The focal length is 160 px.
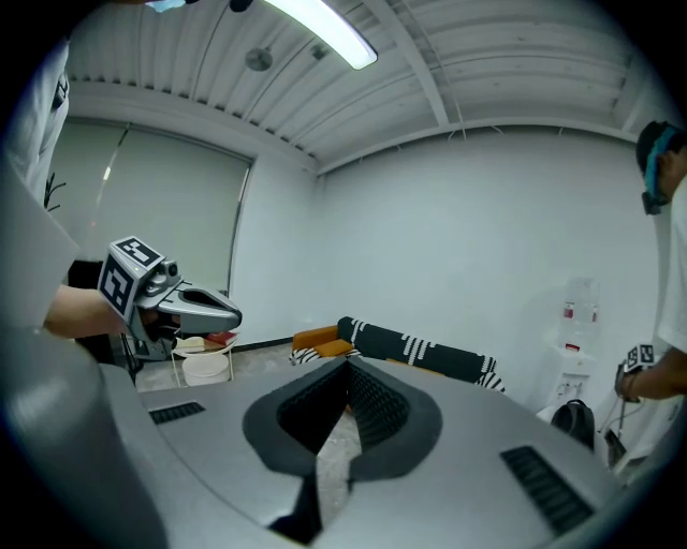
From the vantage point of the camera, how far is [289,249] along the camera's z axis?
2170 mm

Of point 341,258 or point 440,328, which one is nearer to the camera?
point 440,328

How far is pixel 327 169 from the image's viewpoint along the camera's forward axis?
2.134 metres

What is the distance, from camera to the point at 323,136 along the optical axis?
1.704 metres

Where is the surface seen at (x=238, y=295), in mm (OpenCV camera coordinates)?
(-1277, 235, 1692)

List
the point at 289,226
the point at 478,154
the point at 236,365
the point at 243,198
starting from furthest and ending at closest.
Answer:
the point at 289,226 > the point at 243,198 > the point at 236,365 > the point at 478,154

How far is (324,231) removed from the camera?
216.1cm

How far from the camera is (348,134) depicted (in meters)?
1.640

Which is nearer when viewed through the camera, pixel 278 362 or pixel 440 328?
pixel 440 328

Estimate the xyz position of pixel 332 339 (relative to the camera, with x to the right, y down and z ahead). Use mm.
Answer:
(-165, 687, 1668)

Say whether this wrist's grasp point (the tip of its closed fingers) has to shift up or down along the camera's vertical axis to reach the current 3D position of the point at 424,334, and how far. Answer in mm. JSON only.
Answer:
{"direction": "down", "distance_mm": 443}

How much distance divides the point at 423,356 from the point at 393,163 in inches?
77.87

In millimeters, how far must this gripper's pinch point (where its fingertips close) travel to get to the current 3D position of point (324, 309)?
1938

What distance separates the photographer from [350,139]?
1720 mm

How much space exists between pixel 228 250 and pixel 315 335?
142.0 cm

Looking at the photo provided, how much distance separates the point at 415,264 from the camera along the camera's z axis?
4.489 ft

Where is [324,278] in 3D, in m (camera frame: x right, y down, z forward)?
(-0.292, 0.036, 2.050)

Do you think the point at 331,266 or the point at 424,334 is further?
the point at 331,266

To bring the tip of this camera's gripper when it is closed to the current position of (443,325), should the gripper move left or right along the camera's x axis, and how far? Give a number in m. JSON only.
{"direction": "right", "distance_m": 0.785}

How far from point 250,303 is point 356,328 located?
131.1 centimetres

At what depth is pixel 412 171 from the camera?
1.435 meters

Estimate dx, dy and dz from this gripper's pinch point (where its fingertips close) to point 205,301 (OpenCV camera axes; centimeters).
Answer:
(-18.2, -1.8, 6.8)

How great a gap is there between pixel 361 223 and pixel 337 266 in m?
0.575

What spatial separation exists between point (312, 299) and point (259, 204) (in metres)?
1.428

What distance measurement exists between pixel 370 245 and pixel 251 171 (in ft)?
5.972

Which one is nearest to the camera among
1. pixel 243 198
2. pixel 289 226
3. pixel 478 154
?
pixel 478 154

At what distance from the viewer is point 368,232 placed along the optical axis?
67.43 inches
